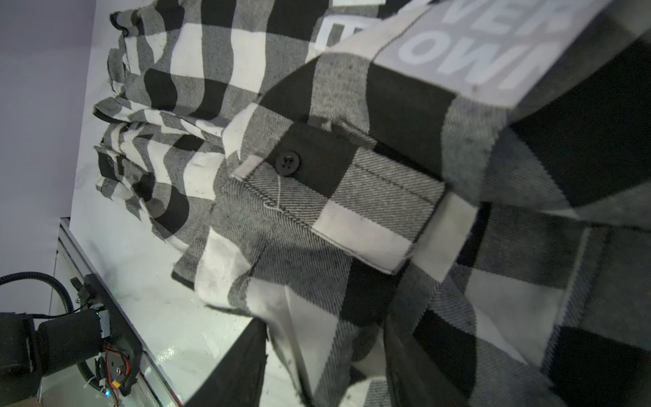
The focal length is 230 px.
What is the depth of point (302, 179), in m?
0.102
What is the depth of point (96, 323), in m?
0.314
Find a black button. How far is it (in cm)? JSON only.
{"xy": [287, 163], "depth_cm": 10.5}
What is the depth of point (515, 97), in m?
0.067
